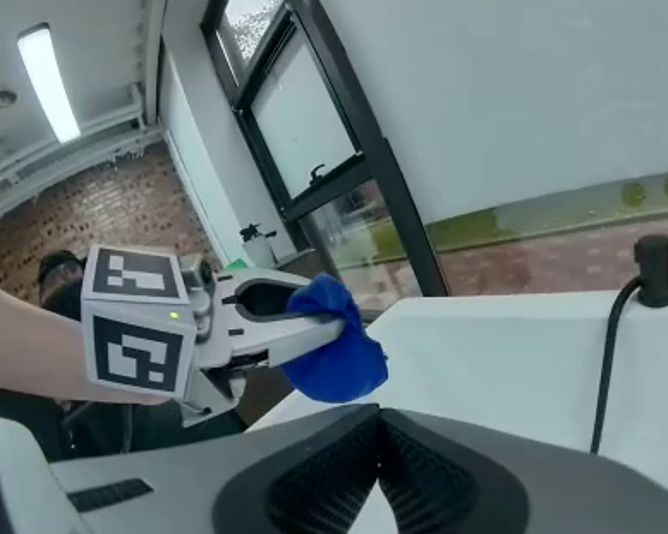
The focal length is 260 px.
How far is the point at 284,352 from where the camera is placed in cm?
20.2

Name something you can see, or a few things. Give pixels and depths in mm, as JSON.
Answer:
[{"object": "cloth", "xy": [340, 351], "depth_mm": 227}]

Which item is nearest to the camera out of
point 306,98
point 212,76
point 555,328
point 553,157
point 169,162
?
point 555,328

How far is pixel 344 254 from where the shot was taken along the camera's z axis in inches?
62.51

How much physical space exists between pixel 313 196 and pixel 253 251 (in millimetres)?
732

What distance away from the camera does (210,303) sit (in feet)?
0.619

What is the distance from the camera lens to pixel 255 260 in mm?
813

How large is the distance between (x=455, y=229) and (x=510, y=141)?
0.382 metres

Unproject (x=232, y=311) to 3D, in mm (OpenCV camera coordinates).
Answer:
(-80, 34, 200)

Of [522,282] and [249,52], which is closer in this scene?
[522,282]

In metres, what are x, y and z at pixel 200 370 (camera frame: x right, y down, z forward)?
(-0.093, 0.068, 0.164)

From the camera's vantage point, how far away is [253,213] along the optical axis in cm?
170.2

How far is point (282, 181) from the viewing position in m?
1.687

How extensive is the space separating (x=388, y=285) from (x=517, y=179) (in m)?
0.853

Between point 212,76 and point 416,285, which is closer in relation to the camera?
point 416,285

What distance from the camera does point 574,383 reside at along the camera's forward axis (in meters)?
0.252

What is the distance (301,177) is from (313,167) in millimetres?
163

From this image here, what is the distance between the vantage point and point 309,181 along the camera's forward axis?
1.412 metres
